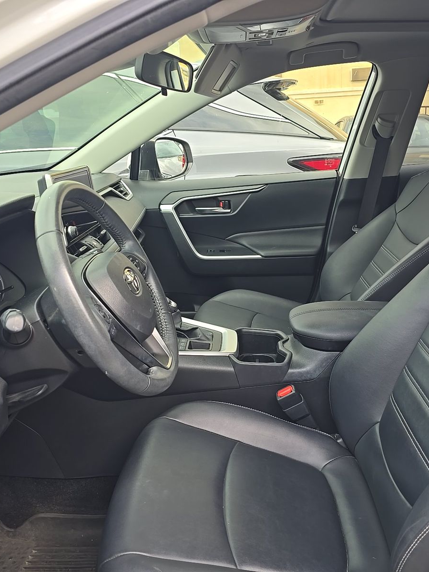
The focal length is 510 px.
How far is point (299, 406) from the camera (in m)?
1.15
